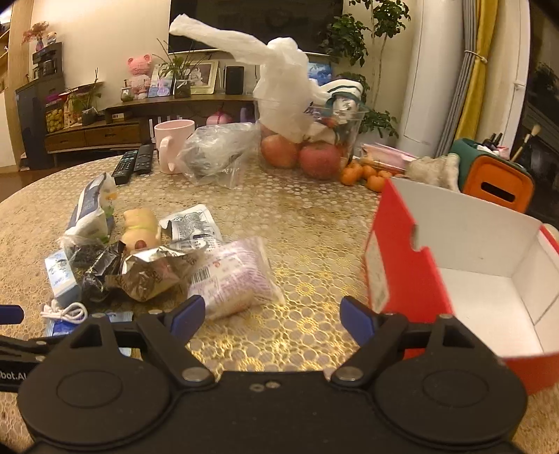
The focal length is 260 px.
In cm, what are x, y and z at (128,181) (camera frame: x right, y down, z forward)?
(-28.3, -11.1, 44.3)

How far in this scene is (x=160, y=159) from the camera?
0.420 meters

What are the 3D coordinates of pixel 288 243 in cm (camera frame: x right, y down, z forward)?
(1.8, 0.7, 32.6)

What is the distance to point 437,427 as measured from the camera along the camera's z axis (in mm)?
34

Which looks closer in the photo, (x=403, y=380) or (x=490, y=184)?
(x=403, y=380)

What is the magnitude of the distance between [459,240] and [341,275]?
0.167 m

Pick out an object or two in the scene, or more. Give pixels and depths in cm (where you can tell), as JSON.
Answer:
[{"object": "orange-green holder", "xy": [496, 178]}, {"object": "red box", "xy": [412, 272], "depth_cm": 16.5}, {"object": "pink-printed packet", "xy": [234, 276], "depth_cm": 21.1}, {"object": "white bag", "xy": [285, 87], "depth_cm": 36.3}]

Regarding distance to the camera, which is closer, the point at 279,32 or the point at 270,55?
the point at 270,55

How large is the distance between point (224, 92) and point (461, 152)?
5.563 feet

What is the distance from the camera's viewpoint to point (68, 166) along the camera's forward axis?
170.2 centimetres

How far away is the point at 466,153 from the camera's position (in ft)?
1.287

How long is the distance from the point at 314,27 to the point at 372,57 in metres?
0.426

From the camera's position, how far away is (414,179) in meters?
0.454

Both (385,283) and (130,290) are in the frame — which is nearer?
(130,290)

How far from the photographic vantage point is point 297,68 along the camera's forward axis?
327 millimetres

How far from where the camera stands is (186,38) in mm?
1365

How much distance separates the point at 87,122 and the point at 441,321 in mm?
2366

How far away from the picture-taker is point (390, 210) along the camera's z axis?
233mm
